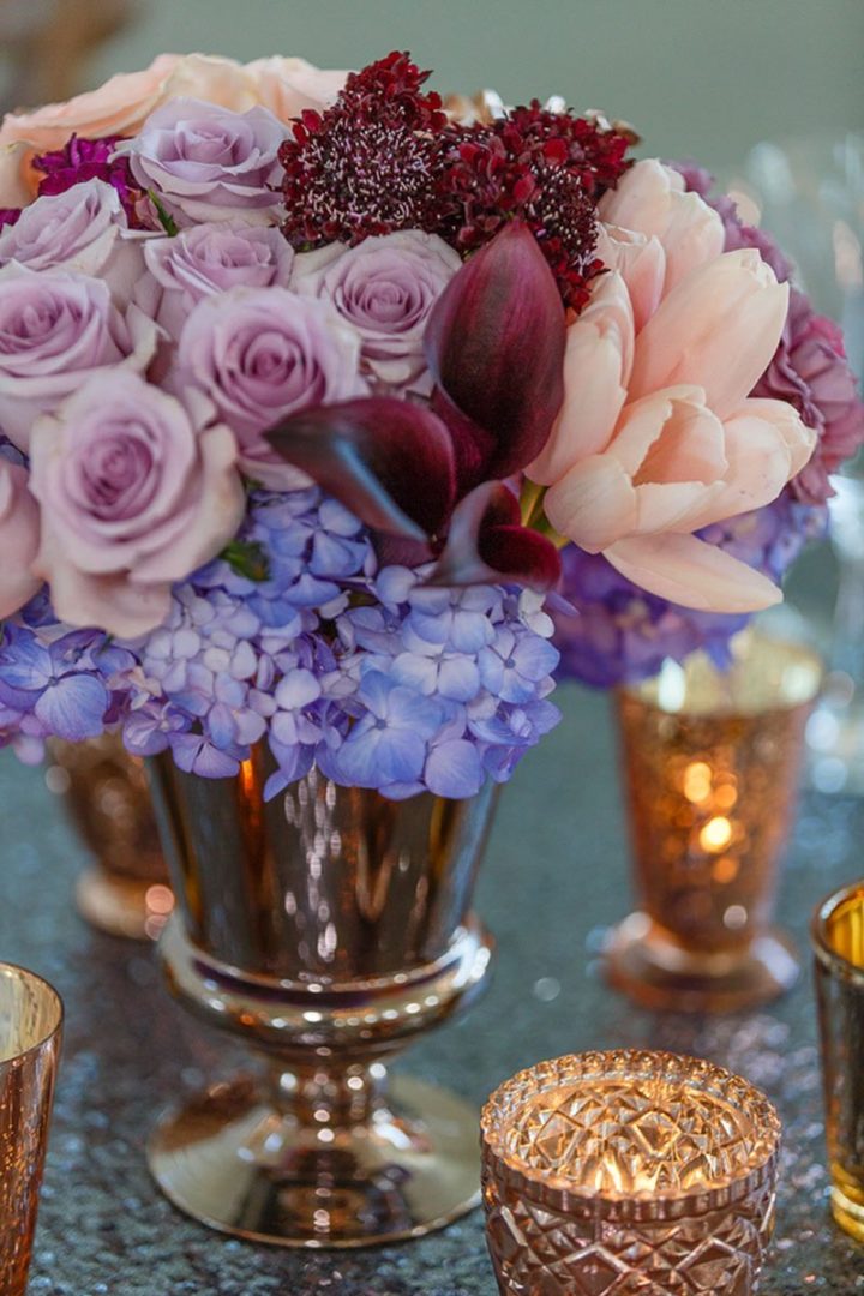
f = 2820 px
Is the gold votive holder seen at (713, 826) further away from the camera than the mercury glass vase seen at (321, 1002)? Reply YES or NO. YES
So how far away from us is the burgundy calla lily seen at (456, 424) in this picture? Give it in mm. approx. 722 millimeters
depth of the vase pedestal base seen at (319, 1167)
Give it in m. approx. 0.853 meters
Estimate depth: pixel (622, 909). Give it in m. approx. 1.033 meters
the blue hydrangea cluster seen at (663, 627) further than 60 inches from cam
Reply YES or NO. NO
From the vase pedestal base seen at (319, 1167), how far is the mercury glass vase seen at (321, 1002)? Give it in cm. approx. 6.4 centimeters
